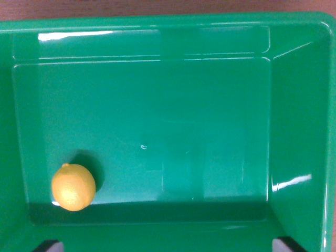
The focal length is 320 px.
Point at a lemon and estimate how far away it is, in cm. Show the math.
Pixel: (73, 188)
Edge pixels: (53, 177), (93, 197)
Span in pixels = √((93 − 53)² + (197 − 177)²) = 45 px
Physical span ≈ 5.7 cm
Depth = focal length × physical span ÷ span in pixels = 320 × 5.7 ÷ 45 = 40.5 cm
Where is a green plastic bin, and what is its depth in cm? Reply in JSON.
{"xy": [294, 105], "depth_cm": 36.9}
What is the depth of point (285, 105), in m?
0.39
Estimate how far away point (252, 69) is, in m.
0.42
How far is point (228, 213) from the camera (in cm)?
46.0
